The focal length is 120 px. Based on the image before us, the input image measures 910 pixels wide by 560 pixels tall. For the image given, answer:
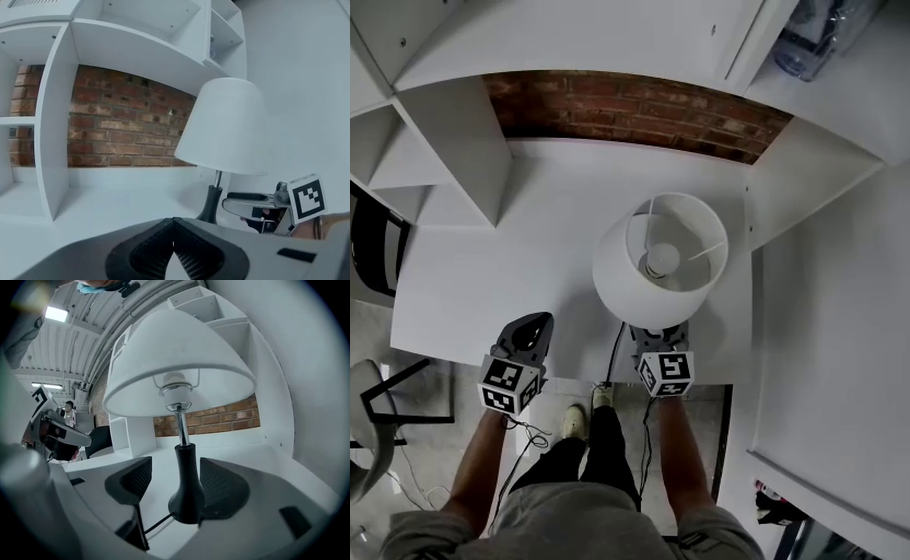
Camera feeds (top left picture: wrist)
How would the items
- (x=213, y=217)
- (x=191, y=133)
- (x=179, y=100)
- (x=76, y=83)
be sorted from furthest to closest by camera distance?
(x=179, y=100) → (x=76, y=83) → (x=213, y=217) → (x=191, y=133)

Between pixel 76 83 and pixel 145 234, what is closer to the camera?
pixel 145 234

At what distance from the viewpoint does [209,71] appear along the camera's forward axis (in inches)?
15.82

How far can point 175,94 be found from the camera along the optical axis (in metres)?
0.669

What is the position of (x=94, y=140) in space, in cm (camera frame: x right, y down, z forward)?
(-36.1, -0.9, 46.3)

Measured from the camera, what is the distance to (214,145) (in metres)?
0.178

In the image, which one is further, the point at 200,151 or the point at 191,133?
the point at 191,133

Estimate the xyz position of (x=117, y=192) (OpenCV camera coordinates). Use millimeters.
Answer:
(-226, 201, 400)

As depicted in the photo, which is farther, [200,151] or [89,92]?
[89,92]

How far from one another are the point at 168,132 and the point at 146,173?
263 mm

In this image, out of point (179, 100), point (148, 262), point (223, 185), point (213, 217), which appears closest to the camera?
point (148, 262)

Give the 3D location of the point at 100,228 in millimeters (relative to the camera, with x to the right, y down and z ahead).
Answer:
(-186, 214, 210)

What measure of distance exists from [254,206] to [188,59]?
429 millimetres

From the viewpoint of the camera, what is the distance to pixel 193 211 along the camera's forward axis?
36.0cm

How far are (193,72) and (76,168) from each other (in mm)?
586

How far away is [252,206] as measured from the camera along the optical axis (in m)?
0.170

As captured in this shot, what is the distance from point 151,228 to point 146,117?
0.561 metres

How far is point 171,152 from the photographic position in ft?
2.274

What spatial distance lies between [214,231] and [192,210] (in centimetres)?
34.9

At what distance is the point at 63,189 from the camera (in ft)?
0.914

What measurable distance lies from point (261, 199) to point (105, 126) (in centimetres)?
60.8

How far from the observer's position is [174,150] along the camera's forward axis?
2.294 feet

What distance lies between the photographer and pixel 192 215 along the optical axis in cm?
33.7
